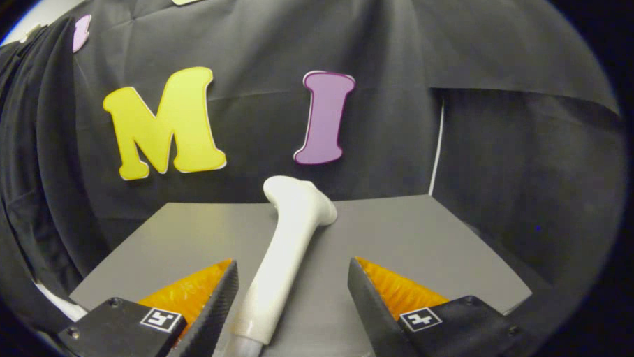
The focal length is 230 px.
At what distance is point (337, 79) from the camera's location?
1.660 feet

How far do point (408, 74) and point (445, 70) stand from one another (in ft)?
0.35

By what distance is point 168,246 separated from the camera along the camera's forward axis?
0.817ft

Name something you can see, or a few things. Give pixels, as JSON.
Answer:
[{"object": "grey table", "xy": [424, 235]}, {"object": "white garment steamer", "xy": [292, 228]}]

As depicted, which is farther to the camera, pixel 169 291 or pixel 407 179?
pixel 407 179

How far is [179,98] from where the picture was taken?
0.45 m

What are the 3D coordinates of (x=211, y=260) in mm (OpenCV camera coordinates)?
(-120, 110, 223)

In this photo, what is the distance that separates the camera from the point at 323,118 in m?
0.54

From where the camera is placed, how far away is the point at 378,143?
0.57m

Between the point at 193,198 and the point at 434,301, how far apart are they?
61.8 centimetres

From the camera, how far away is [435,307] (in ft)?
0.24

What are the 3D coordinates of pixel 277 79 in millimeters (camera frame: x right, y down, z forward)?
(-90, -274, 486)

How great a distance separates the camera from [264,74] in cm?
47.6

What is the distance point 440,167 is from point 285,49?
538 mm

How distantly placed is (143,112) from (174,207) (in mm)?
329

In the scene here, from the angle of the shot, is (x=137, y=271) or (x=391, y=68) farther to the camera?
(x=391, y=68)

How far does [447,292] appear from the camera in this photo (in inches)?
5.73

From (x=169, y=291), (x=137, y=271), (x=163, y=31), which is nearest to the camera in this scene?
(x=169, y=291)
